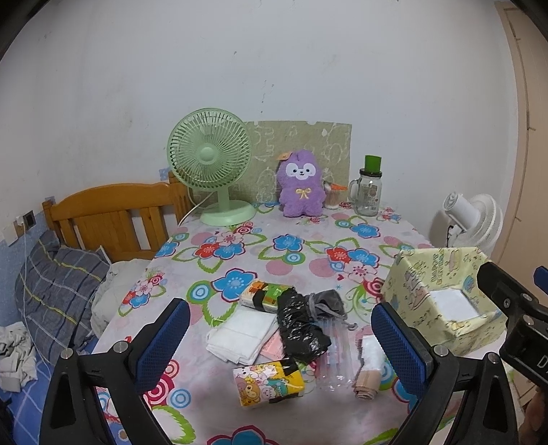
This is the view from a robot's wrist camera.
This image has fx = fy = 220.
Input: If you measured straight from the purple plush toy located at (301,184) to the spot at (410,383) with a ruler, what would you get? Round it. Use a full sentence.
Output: The vector from the purple plush toy located at (301,184) to the spot at (410,383) has a length of 24 inches.
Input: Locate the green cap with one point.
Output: (372,163)
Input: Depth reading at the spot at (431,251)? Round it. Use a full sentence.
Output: From where the picture was taken, the spot at (431,251) is about 11 inches away.
